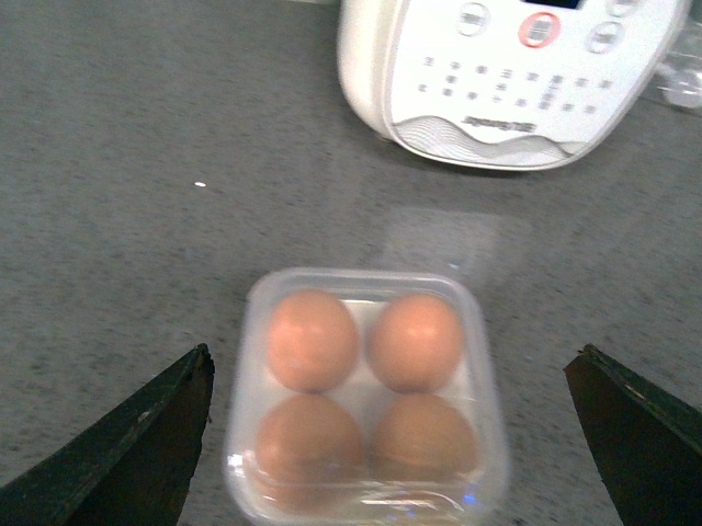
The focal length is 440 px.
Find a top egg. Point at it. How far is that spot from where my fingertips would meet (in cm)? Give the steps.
Where the fingertips would meet: pixel (388, 362), depth ≈ 10.2 cm
Top egg: pixel (313, 333), depth ≈ 16.8 cm
Forward = object depth - fingertip depth = 16.8 - 10.2 = 6.6 cm
Right of the fingertips ≈ -2.3 cm
Down from the fingertips ≈ 0.3 cm
Distance = √(forward² + right² + down²) = √(6.6² + (-2.3)² + 0.3²) = 7.0 cm
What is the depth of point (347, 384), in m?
0.170
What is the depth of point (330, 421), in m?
0.150
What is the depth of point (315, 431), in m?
0.146
